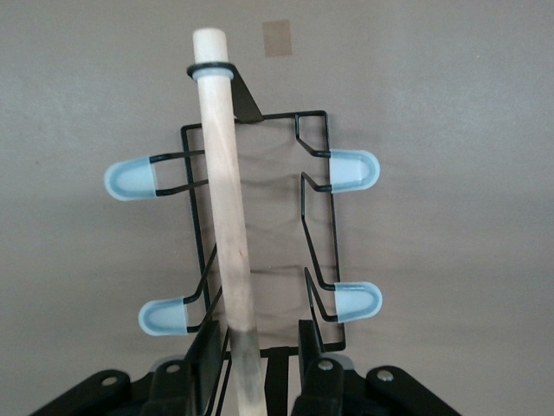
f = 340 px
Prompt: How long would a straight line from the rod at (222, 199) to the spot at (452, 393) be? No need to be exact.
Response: Just about 0.34 m.

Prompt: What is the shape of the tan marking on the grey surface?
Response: Roughly square

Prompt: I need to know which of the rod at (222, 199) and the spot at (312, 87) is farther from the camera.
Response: The spot at (312, 87) lies farther out.

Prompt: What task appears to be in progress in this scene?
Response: Handling a wooden rod at a wire holder

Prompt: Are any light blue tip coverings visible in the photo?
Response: Yes

